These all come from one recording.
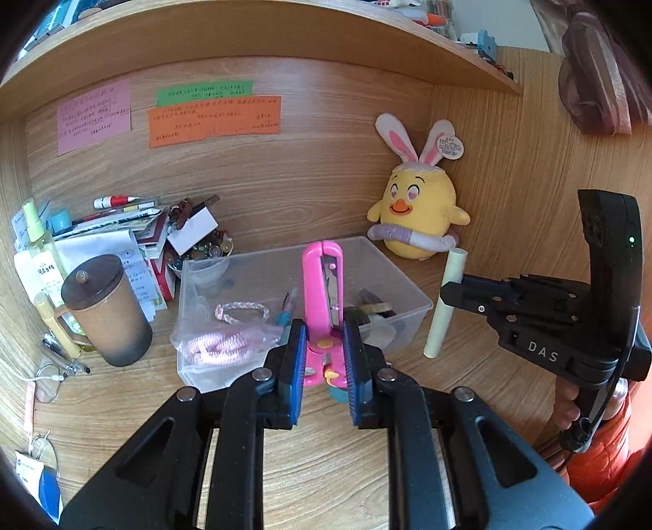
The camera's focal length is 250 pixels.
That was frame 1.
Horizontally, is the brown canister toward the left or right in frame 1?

Left.

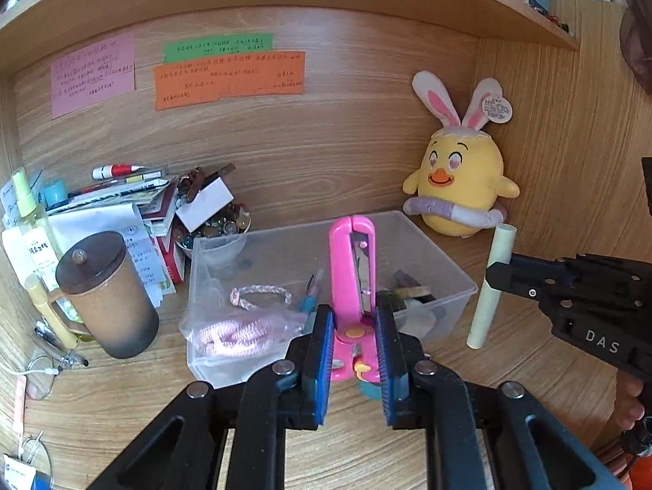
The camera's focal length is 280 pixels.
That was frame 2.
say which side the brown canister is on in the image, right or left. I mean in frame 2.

Left.

